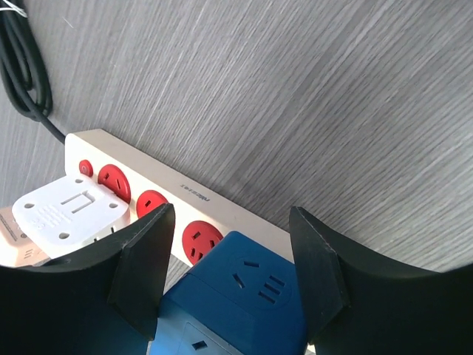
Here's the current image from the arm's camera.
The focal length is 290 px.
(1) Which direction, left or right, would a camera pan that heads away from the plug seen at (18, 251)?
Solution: Right
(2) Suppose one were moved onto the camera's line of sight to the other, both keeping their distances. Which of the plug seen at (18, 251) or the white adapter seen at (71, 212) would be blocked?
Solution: The plug
